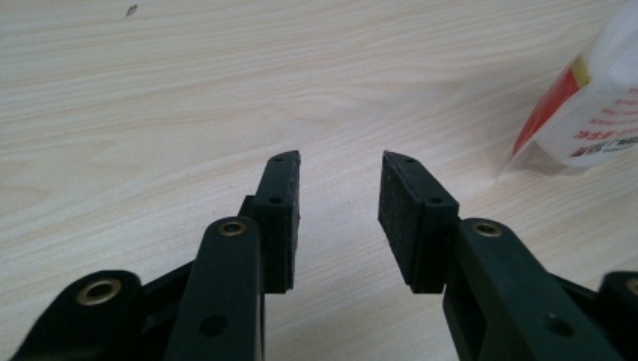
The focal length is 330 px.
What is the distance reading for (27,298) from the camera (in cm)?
12.3

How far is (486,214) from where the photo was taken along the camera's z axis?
0.527ft

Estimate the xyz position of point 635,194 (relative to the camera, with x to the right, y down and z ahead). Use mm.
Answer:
(173, 8, 176)

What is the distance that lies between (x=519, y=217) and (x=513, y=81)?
0.11 metres

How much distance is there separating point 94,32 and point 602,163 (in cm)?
31.6

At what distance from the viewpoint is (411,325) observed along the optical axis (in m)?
0.13

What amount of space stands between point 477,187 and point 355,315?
3.70 inches

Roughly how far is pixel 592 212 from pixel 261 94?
0.19 meters

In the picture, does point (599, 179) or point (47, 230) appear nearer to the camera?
point (47, 230)

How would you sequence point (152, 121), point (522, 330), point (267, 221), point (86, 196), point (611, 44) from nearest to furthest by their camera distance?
point (522, 330) → point (267, 221) → point (611, 44) → point (86, 196) → point (152, 121)

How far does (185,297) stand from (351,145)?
13.6 cm

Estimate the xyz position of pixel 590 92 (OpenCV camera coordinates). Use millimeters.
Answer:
(110, -35, 129)

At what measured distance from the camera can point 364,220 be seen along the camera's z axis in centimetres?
15.3

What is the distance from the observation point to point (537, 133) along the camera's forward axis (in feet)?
0.50

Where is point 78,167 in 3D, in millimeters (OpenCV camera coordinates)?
(-115, -6, 155)

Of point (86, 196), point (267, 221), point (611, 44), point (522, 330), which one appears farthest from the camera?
point (86, 196)

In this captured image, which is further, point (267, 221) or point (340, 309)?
point (340, 309)

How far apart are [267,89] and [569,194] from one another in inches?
6.99

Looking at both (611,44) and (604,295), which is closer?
(604,295)

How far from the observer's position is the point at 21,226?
0.14 meters

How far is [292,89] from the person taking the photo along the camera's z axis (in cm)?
19.8

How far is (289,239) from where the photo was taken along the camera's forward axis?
3.20 inches

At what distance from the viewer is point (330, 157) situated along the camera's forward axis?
0.566 ft
